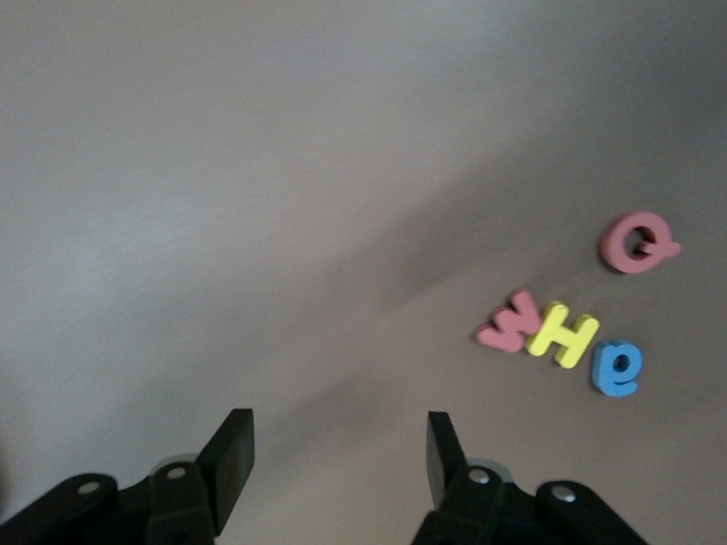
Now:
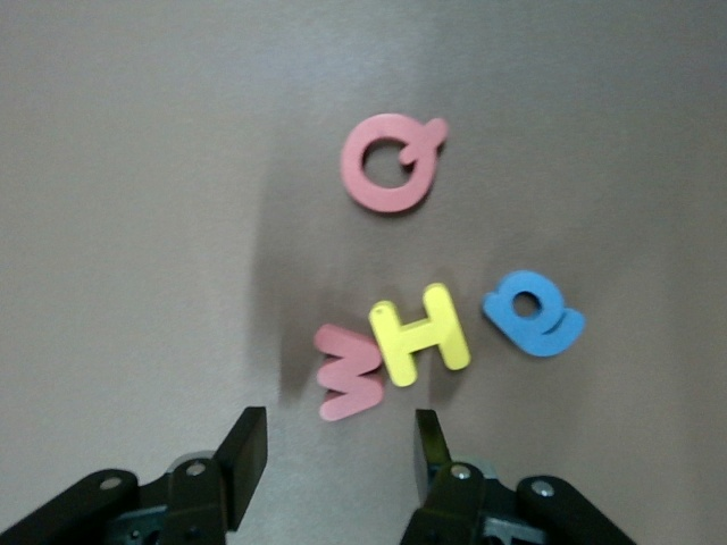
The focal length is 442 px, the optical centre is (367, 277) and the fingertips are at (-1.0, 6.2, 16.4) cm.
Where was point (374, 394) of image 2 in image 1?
[514, 346]
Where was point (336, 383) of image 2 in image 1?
[502, 325]
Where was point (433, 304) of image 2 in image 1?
[584, 327]
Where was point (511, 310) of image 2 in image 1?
[613, 359]
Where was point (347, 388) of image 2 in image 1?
[504, 331]
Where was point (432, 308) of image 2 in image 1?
[582, 328]
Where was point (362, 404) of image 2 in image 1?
[504, 346]
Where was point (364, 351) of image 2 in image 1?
[533, 321]
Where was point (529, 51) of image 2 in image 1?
out of view
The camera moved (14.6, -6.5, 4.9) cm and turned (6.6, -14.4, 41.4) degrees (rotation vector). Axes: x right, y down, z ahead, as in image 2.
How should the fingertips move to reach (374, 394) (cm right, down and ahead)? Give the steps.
Match in image 1: (514, 346)
Lens distortion: small
Corrected for the turn = (514, 346) rotated by (-6.6, 14.4, -41.4) degrees = (674, 233)
Shift in x = 674 − 374 = 300 px
Pixels from centre = 674 − 367 = 307 px
Depth = (focal length × move right − pixels from centre × move ahead) ÷ shift = (442 × 14.6 − 307 × 4.9) ÷ 300 = (6453.2 − 1504.3) ÷ 300 = 4948.9 ÷ 300 = 16.5 cm
Right of the camera = (x − centre x) × depth ÷ focal length = (374 − 367) × 16.5 ÷ 442 = 0.3 cm
Down from the camera = (y − centre y) × depth ÷ focal length = (394 − 277) × 16.5 ÷ 442 = 4.4 cm
Offset = (right, down, depth) − fingertips = (0.3, 4.4, 16.5) − (-1.0, 6.2, 16.4) = (1.3, -1.8, 0.1) cm
If I closed now, would that point be between the fingertips? maybe
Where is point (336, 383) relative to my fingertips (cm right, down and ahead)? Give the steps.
Match in image 1: (502, 325)
Lens distortion: small
Corrected for the turn = (502, 325) rotated by (-6.6, 14.4, -41.4) degrees = (645, 225)
Shift in x = 645 − 336 = 309 px
Pixels from centre = 645 − 367 = 278 px
Depth = (focal length × move right − pixels from centre × move ahead) ÷ shift = (442 × 14.6 − 278 × 4.9) ÷ 309 = (6453.2 − 1362.2) ÷ 309 = 5091 ÷ 309 = 16.5 cm
Right of the camera = (x − centre x) × depth ÷ focal length = (336 − 367) × 16.5 ÷ 442 = -1.2 cm
Down from the camera = (y − centre y) × depth ÷ focal length = (383 − 277) × 16.5 ÷ 442 = 4.0 cm
Offset = (right, down, depth) − fingertips = (-1.2, 4.0, 16.5) − (-1.0, 6.2, 16.4) = (-0.2, -2.2, 0.1) cm
If I closed now, would that point be between the fingertips? no
